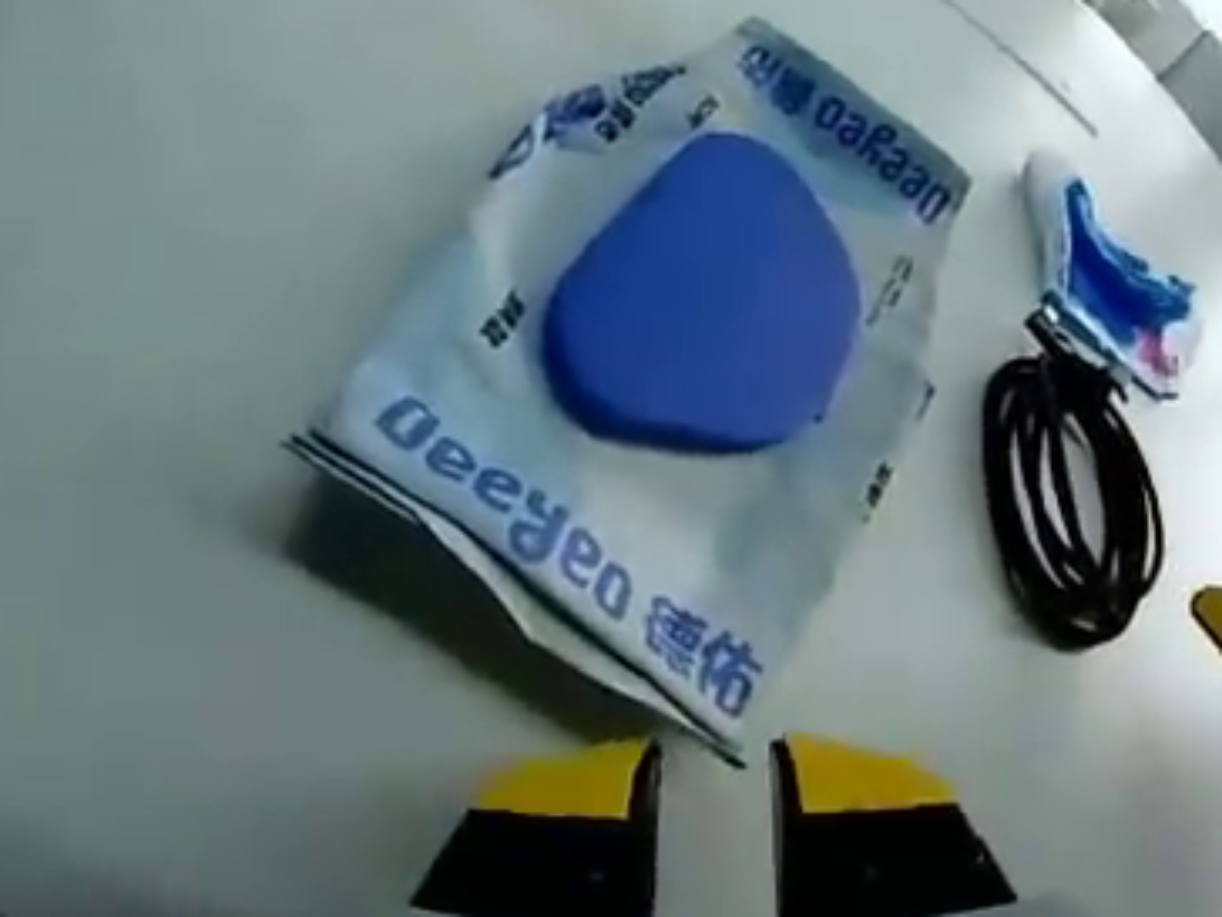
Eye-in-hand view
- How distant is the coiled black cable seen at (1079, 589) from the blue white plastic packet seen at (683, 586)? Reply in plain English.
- Approximately 15.2 centimetres.
